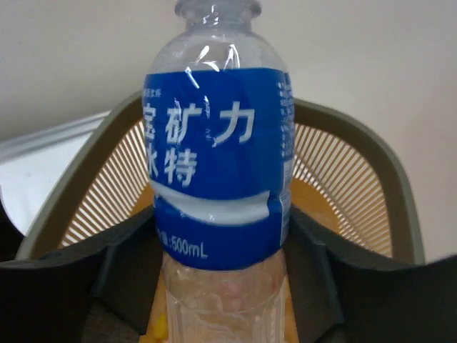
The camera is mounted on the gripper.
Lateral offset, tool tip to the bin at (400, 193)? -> 137 millimetres to the right
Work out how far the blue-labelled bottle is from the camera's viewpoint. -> approximately 99 millimetres
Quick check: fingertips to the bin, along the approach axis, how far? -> approximately 47 millimetres
